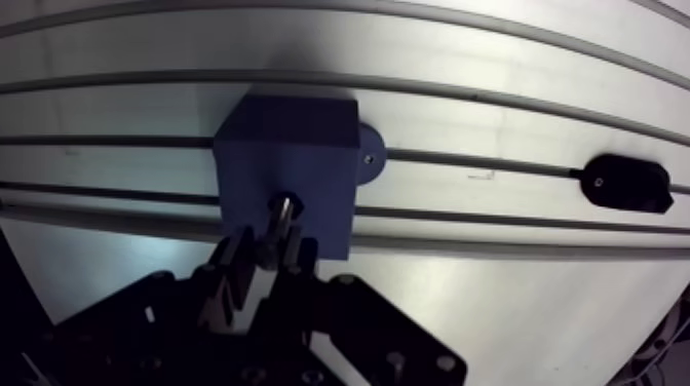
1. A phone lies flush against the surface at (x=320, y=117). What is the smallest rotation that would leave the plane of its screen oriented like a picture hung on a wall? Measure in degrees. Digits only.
3
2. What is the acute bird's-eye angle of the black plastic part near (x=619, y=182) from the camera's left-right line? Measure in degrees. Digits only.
1
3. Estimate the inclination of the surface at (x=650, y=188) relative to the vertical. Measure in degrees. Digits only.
37
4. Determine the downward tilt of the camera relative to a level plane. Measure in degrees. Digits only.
59
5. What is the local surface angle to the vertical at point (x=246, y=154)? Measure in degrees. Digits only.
89
